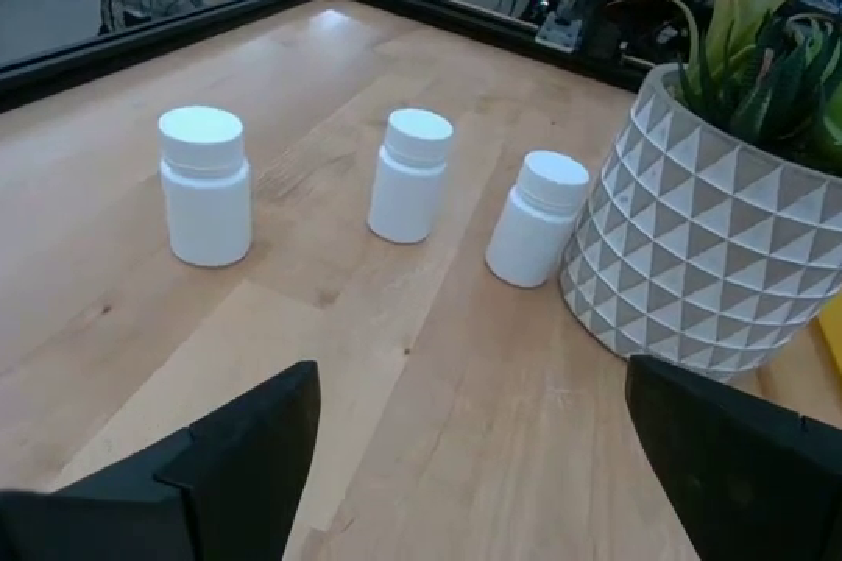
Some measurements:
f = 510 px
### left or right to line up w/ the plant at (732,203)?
Right

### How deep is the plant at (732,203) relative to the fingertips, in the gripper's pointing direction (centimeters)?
10.9cm

